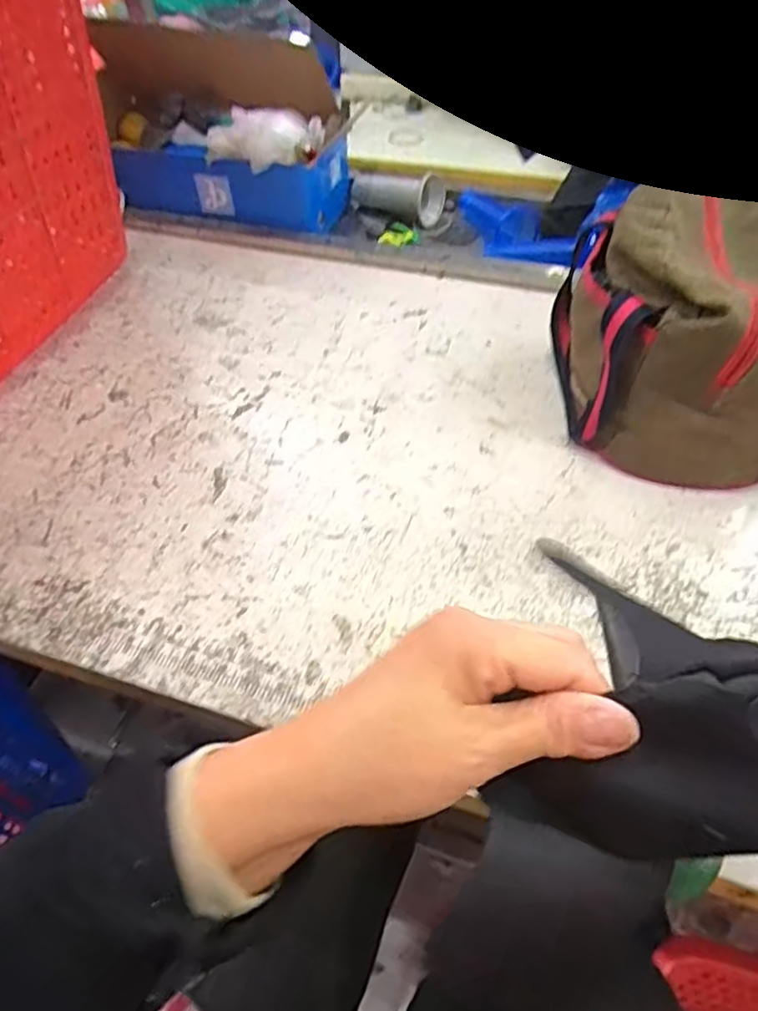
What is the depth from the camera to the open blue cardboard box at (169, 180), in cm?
79.3
